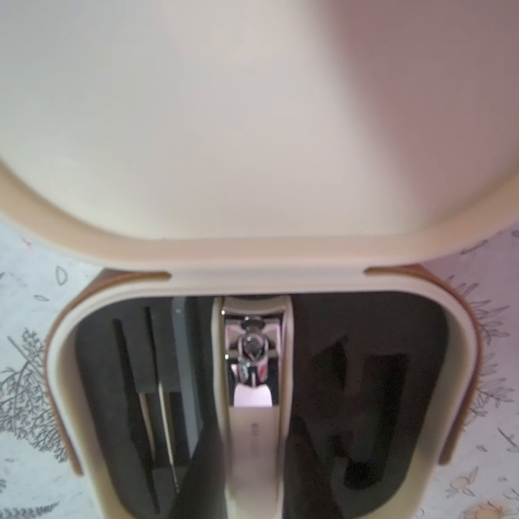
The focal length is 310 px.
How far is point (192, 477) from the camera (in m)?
0.07
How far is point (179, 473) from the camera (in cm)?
9.7
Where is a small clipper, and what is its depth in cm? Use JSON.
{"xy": [252, 327], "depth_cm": 7.0}
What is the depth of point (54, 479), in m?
0.12
